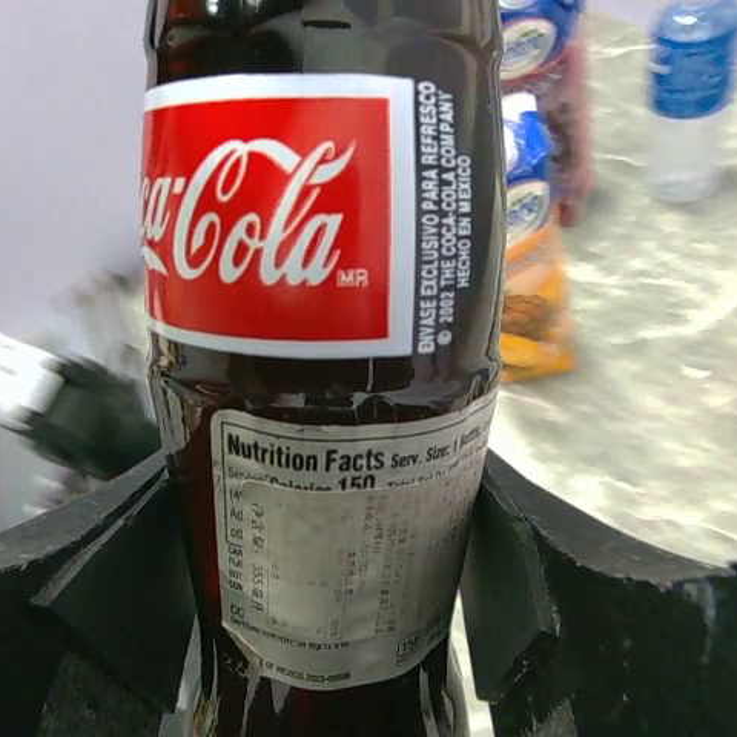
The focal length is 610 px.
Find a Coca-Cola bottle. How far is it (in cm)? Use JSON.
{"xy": [326, 175], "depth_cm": 7.4}
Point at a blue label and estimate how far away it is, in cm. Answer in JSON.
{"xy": [694, 72], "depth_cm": 45.6}
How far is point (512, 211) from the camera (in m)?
0.365
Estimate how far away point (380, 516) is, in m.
0.090
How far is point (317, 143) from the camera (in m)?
0.073
